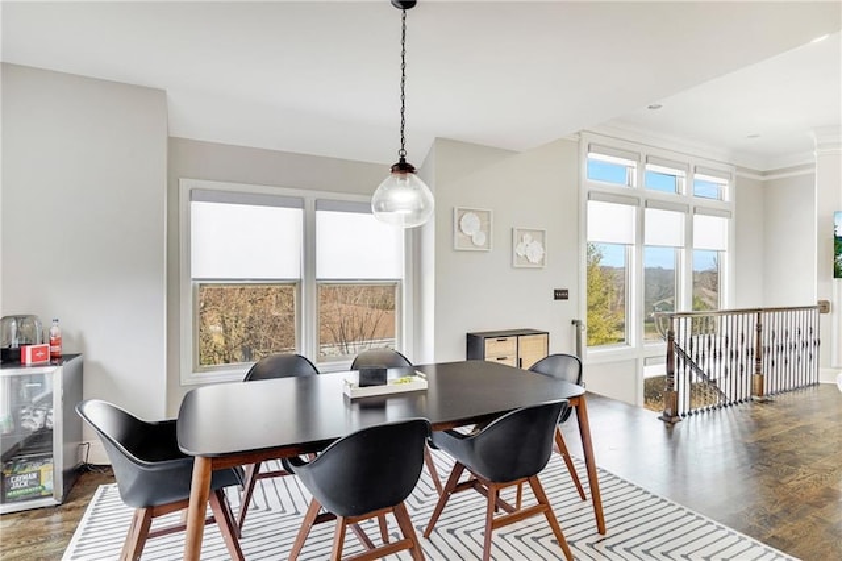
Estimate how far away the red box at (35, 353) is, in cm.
272.5
